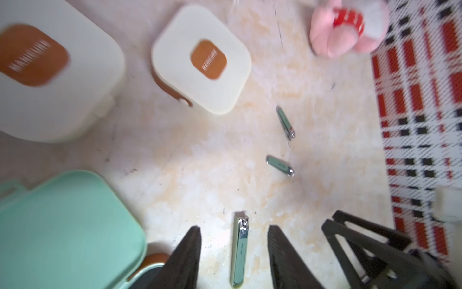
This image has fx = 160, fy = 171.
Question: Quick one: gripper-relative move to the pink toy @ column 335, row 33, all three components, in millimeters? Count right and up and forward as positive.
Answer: [+175, +120, +263]

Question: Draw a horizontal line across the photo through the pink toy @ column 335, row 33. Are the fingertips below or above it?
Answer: below

